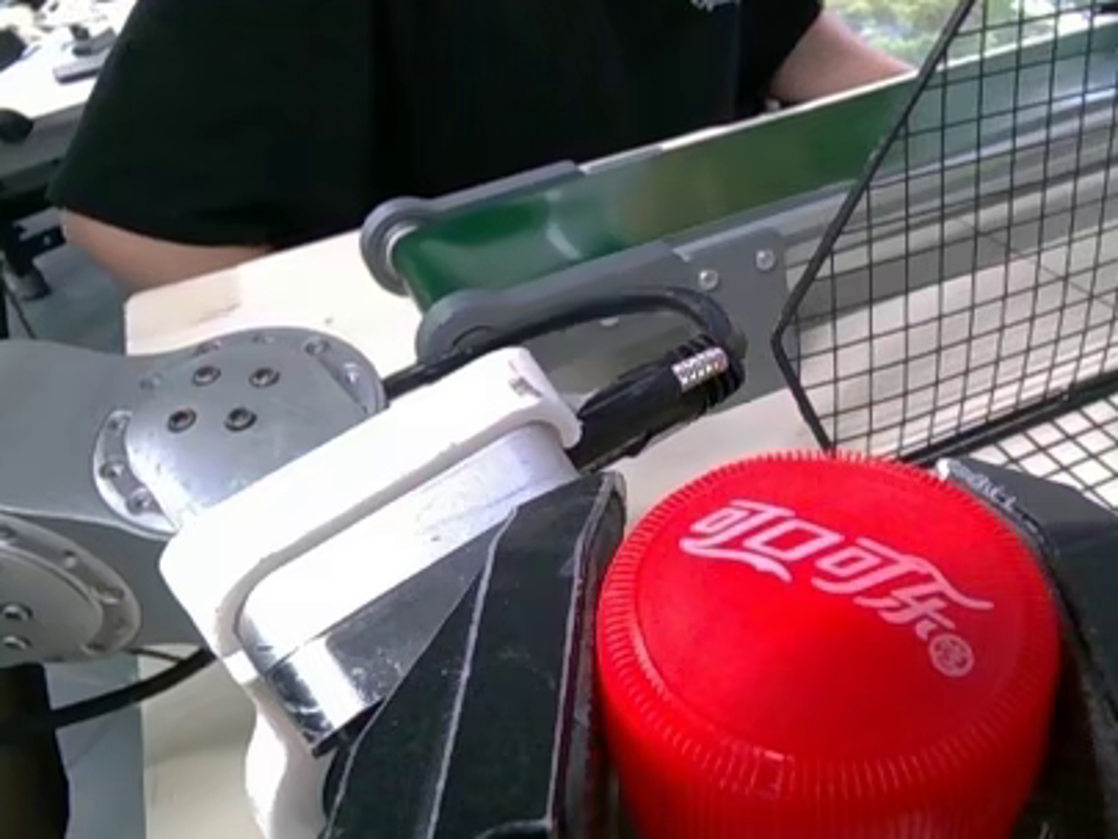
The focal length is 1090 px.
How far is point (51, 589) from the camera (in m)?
0.20
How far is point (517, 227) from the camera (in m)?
0.43
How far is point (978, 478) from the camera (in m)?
0.09
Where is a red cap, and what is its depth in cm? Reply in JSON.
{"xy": [824, 680], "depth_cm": 6.6}
